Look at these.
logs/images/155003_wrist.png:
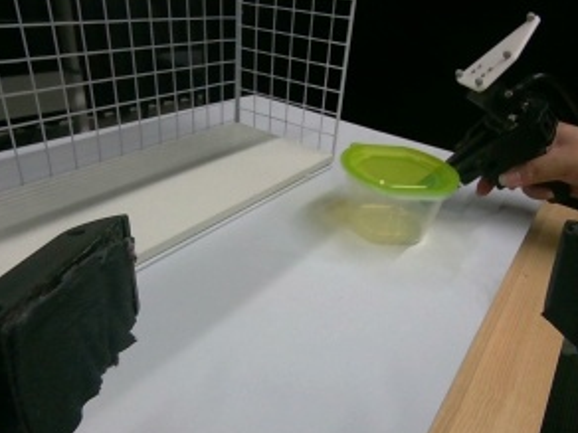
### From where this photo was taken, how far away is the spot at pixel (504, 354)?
0.302 m.

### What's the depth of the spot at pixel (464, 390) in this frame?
0.271 m.

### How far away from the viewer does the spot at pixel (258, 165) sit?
0.471 m.

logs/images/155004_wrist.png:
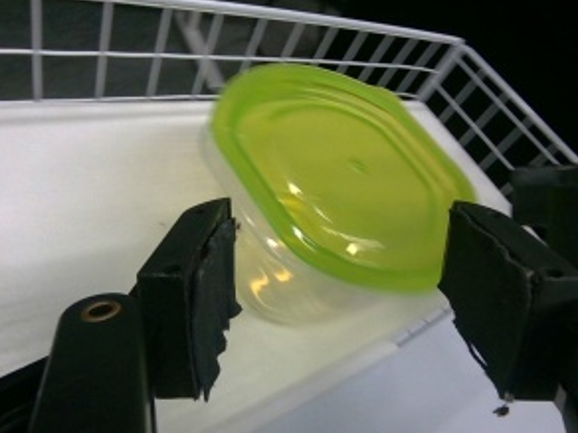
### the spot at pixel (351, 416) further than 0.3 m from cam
Yes.

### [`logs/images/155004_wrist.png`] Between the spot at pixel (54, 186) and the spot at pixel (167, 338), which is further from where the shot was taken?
The spot at pixel (54, 186).

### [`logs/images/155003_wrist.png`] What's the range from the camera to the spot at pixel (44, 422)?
0.063 m.

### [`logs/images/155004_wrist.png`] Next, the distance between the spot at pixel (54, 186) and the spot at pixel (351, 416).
0.324 m.

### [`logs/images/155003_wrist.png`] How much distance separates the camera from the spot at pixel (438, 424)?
0.244 m.

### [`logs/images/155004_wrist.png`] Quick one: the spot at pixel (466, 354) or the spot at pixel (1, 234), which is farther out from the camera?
The spot at pixel (466, 354).

